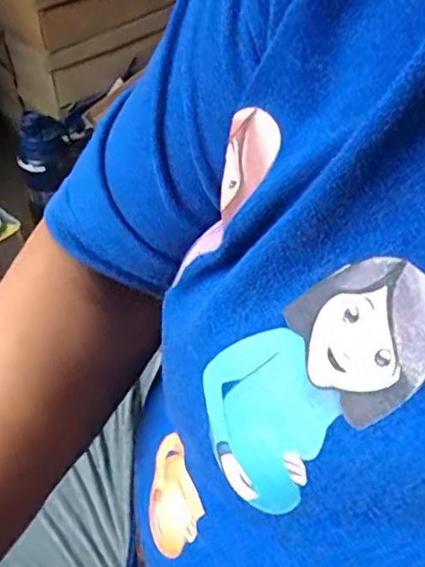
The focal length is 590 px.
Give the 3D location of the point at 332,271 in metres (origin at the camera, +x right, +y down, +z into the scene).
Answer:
(0.036, -0.004, 0.183)

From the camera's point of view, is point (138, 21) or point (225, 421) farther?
point (138, 21)

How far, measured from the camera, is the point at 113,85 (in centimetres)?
115.9

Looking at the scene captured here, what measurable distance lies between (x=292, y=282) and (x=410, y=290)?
35 millimetres

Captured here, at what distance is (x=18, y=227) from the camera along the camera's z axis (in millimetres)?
866

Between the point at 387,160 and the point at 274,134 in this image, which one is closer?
the point at 387,160

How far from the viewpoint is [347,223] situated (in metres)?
0.177

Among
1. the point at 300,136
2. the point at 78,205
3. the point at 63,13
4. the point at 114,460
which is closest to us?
the point at 300,136

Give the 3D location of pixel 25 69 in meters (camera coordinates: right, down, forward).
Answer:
(-0.379, -0.435, 1.169)

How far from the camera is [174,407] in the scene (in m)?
0.233

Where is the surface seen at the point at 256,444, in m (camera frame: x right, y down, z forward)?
(0.014, 0.051, 0.187)

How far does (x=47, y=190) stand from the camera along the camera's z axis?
1.024 m

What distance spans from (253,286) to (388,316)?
4.2 cm

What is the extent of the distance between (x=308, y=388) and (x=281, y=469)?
0.026 m

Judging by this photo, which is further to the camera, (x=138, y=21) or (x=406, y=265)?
(x=138, y=21)

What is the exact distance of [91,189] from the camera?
282 millimetres

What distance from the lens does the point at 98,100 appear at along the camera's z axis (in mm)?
1131

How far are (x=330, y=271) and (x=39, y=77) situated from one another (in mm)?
1154

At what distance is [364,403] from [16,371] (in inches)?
6.36

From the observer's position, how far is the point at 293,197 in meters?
0.184

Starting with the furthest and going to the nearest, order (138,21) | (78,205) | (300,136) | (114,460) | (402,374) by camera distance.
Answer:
(138,21) → (114,460) → (78,205) → (300,136) → (402,374)

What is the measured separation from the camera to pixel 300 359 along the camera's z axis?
18.3cm
